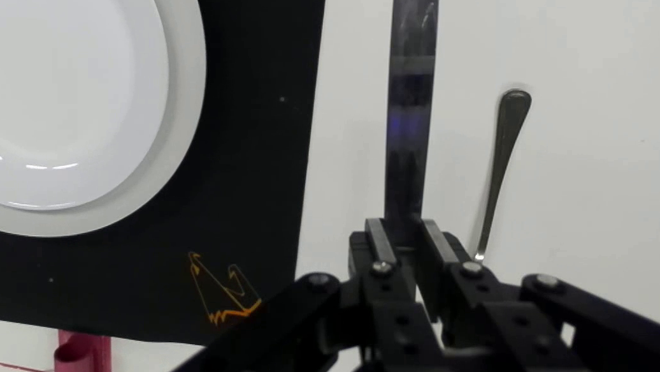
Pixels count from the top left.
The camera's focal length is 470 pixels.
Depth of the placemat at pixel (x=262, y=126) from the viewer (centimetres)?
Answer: Maybe 30.6 centimetres.
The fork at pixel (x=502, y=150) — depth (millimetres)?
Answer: About 307 millimetres from the camera.
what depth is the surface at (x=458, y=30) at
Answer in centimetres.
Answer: Close to 28.6 centimetres.
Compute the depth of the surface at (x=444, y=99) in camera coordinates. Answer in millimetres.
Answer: Around 299 millimetres.
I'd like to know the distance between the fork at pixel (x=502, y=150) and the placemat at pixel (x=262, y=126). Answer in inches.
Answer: About 6.2 inches, straight-line.
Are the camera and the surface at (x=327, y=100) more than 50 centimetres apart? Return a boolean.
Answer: False
